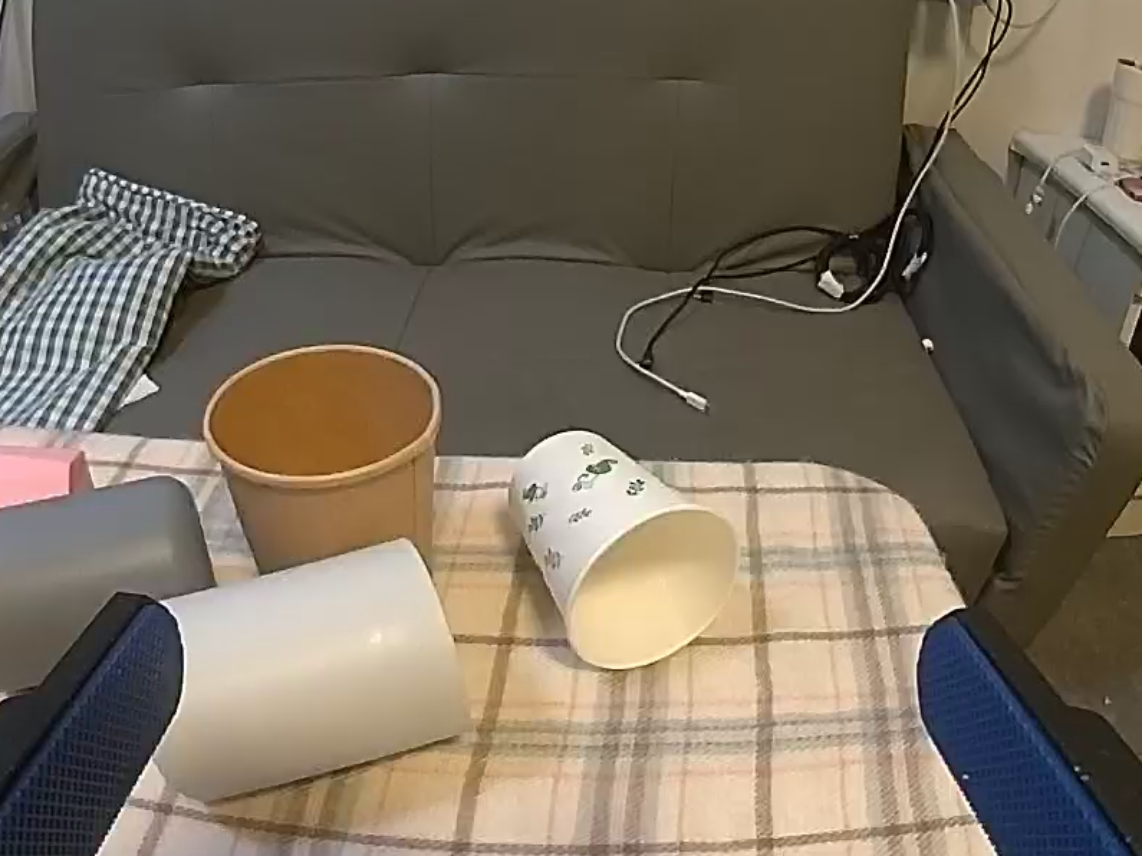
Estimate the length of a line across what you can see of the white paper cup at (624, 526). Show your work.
Real size ≈ 9.6 cm
Endpoints: (580, 431), (680, 648)
Apparent size = sqrt((680 - 580)^2 + (648 - 431)^2) = 239 px
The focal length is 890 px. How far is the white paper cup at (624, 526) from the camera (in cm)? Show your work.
Depth = focal length * real size / apparent size = 890 * 9.6 / 239 = 35.7 cm
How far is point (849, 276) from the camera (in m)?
1.04
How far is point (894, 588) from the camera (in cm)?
36.0
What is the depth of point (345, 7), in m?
1.01
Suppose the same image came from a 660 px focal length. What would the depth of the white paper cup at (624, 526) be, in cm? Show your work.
Depth = focal length * real size / apparent size = 660 * 9.6 / 239 = 26.5 cm
